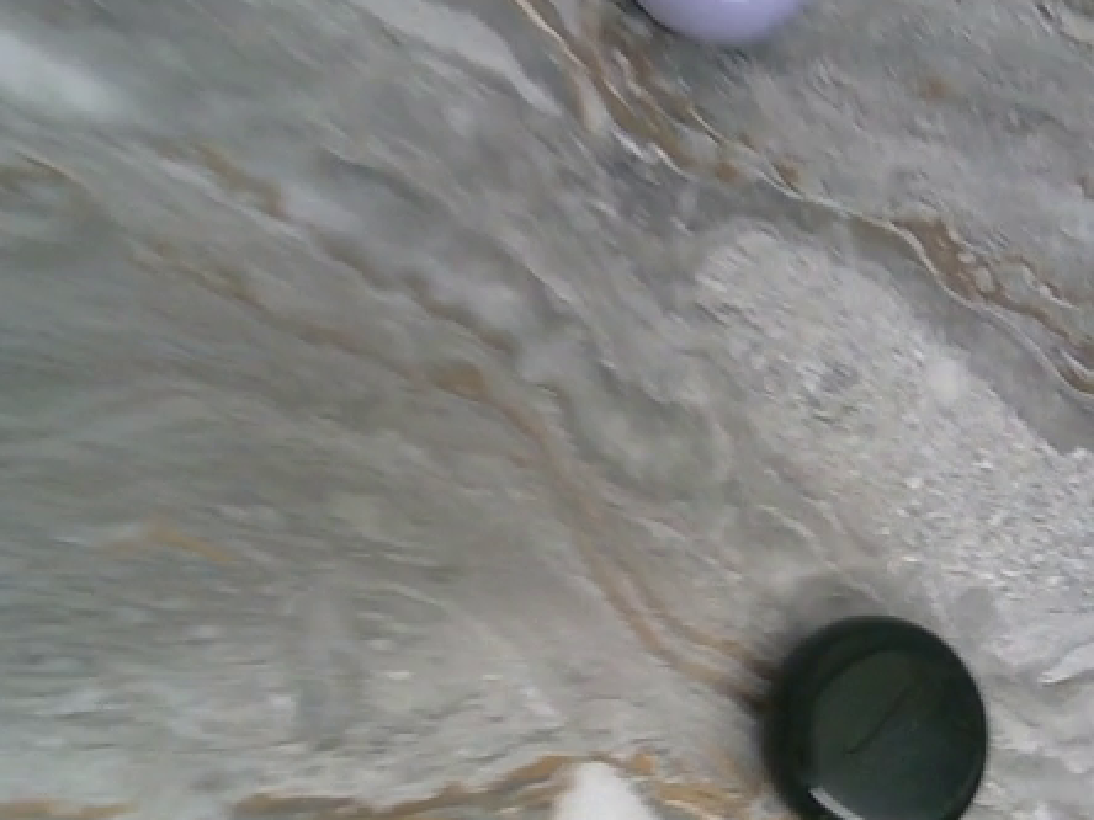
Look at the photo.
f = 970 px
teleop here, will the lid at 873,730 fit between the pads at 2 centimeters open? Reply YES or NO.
NO.
